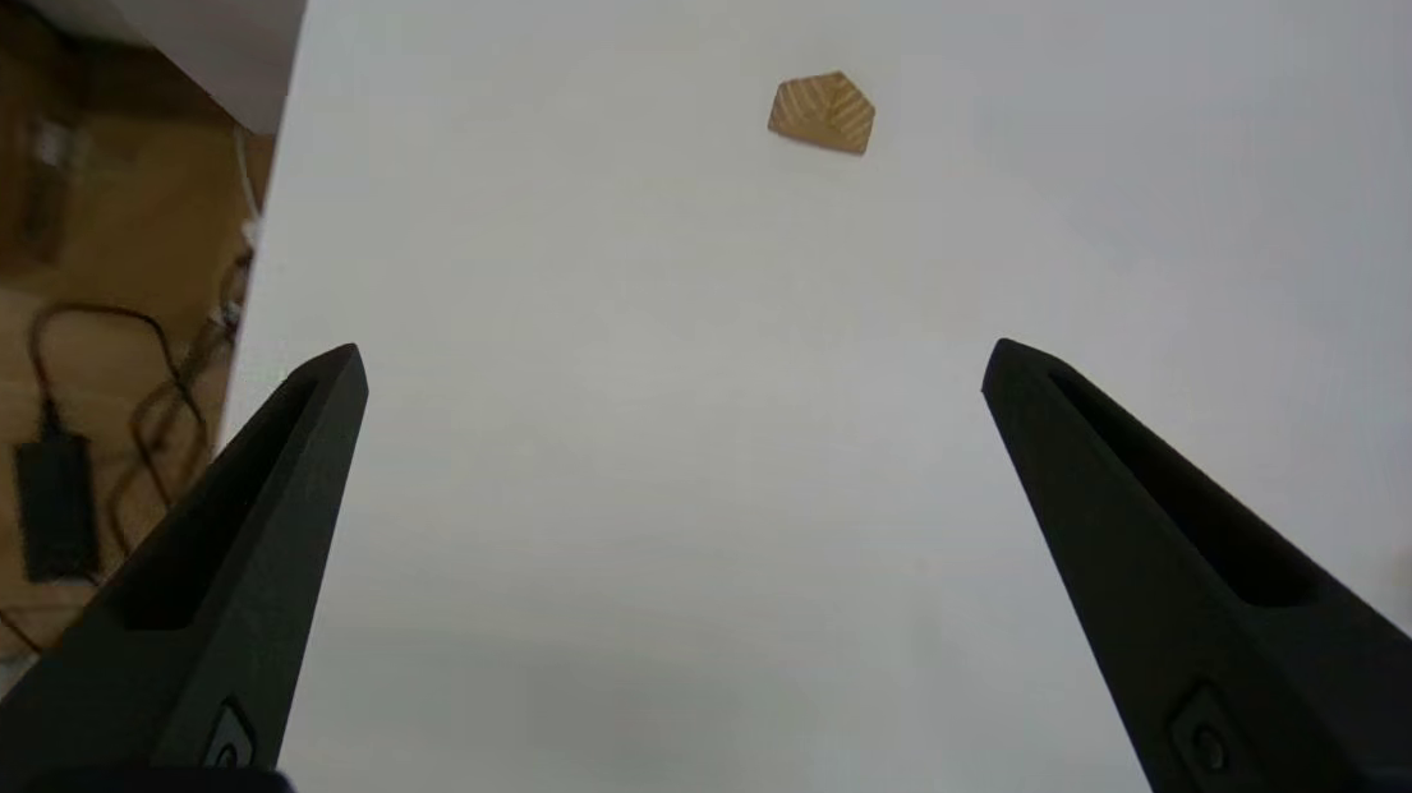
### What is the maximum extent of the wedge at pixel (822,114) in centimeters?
Around 4.8 centimeters long.

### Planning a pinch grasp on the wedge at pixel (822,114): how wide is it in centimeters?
Just about 3.4 centimeters.

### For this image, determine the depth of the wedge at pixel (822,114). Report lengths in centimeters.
Looks like 38.5 centimeters.

